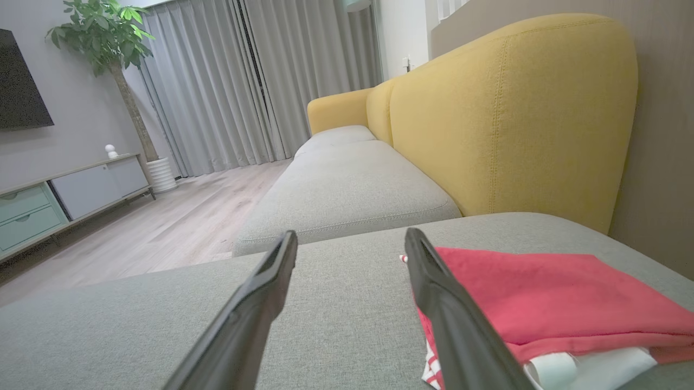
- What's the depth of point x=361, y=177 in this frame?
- Roughly 78.9 centimetres.
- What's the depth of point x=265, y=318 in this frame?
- Roughly 7.7 centimetres.
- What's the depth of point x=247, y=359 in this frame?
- Roughly 6.5 centimetres.
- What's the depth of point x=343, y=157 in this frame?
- Roughly 112.3 centimetres.
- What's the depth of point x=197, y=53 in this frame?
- Roughly 319.3 centimetres.
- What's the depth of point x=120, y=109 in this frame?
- Roughly 287.1 centimetres.
